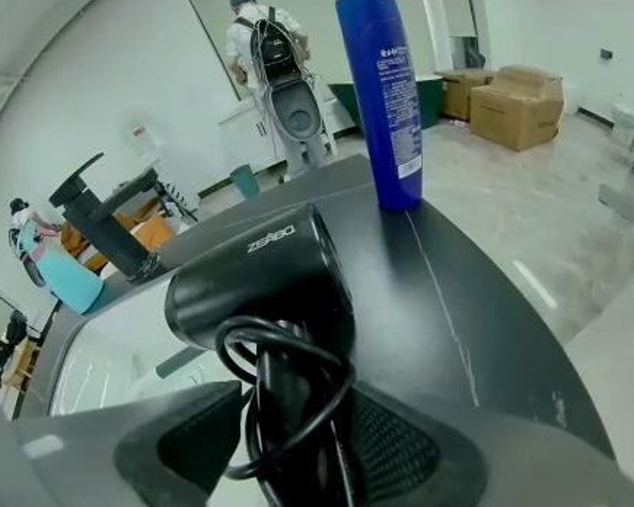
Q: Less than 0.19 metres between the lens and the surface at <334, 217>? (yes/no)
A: no
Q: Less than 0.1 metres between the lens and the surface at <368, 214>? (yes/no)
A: no
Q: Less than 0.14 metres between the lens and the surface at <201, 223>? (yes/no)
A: no
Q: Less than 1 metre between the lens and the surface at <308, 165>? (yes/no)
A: no
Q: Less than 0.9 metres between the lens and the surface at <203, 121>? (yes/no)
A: no
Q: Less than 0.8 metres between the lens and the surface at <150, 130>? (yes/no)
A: no
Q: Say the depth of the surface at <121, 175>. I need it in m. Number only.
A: 2.20
